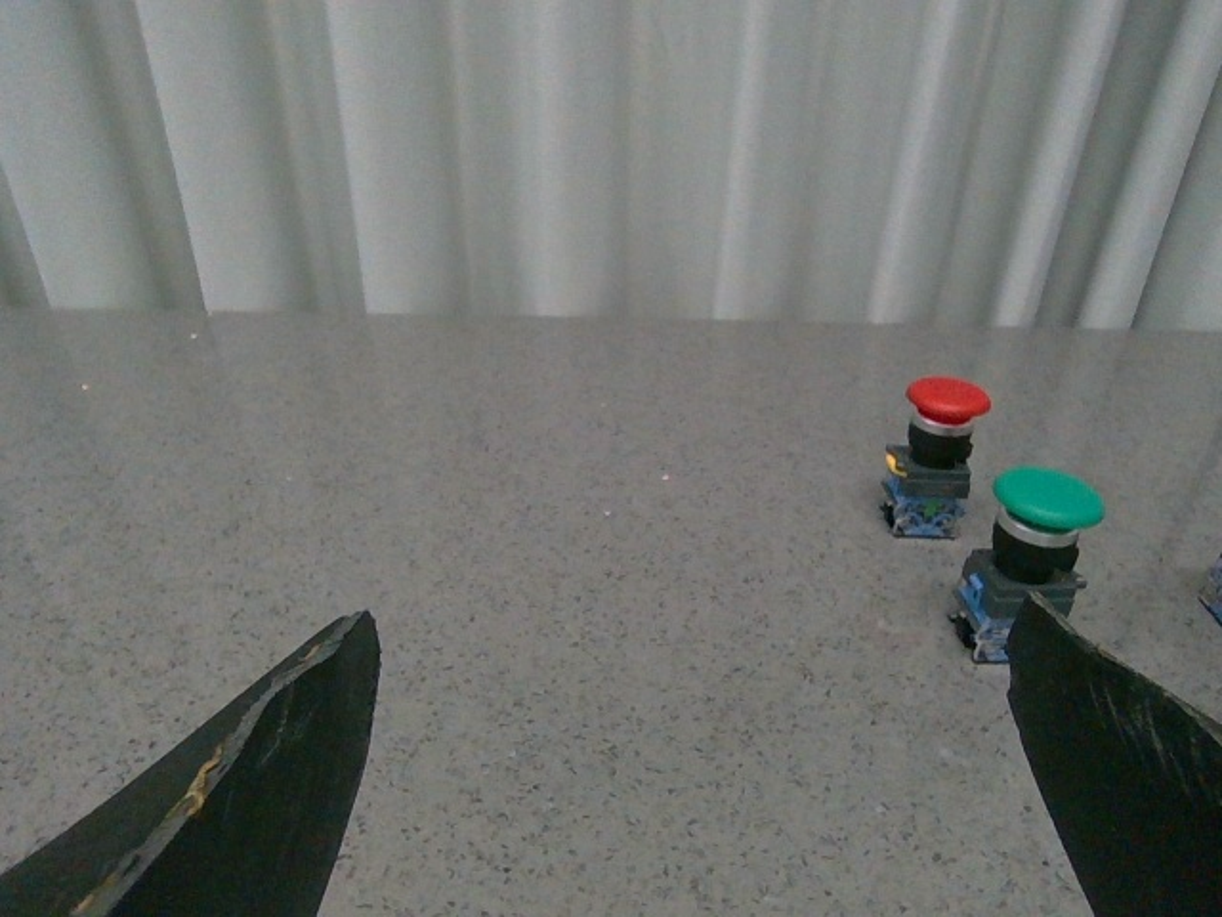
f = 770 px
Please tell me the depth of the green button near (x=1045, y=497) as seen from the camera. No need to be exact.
Its depth is about 29 cm.
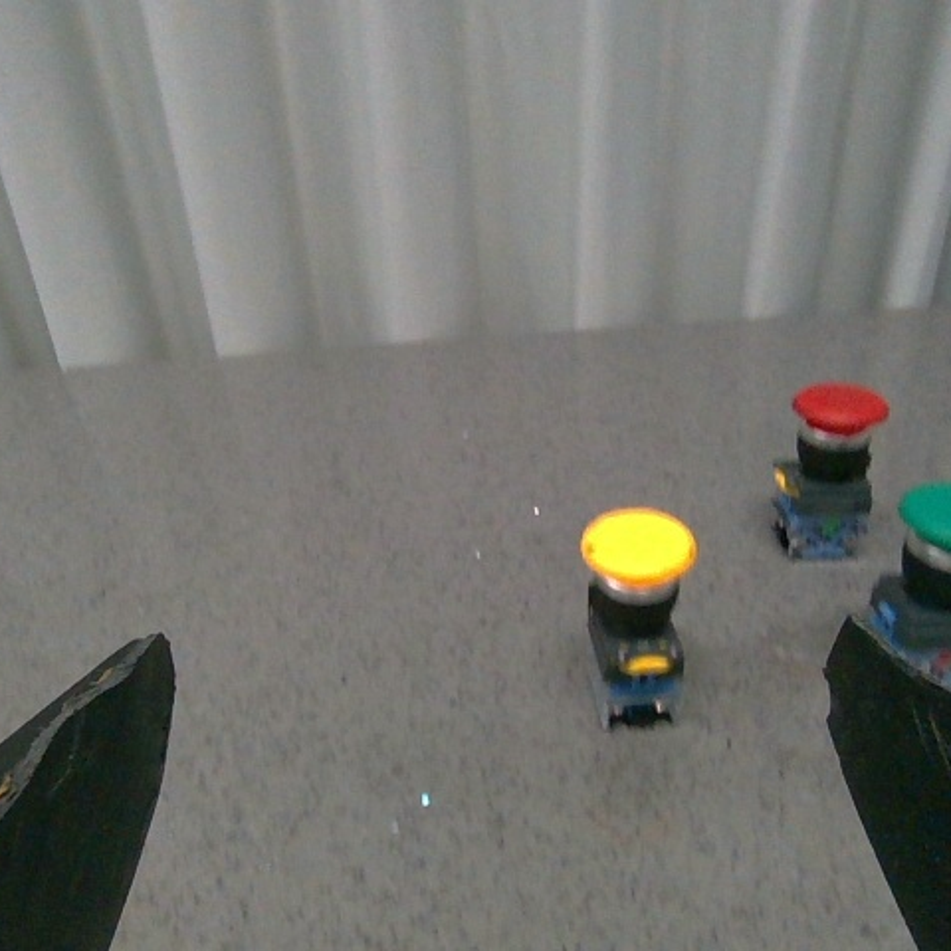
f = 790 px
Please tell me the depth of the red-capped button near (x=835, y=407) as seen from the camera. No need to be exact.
Its depth is about 34 cm.
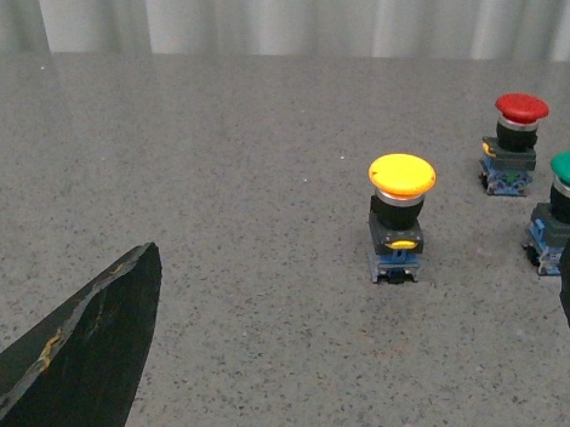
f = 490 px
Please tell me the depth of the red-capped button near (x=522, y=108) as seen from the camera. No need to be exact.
Its depth is about 36 cm.
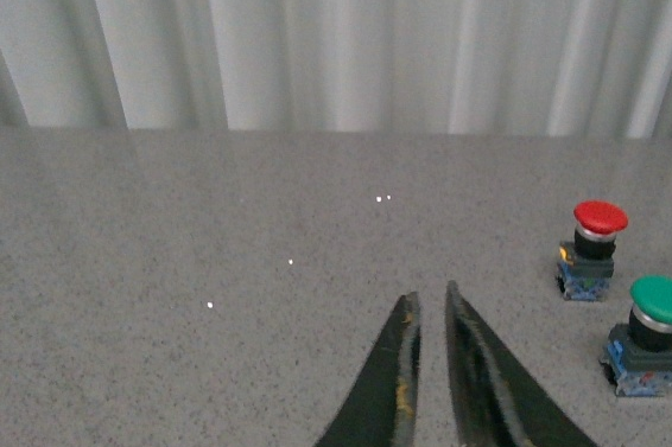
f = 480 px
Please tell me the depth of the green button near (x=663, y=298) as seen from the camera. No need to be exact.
Its depth is about 28 cm.
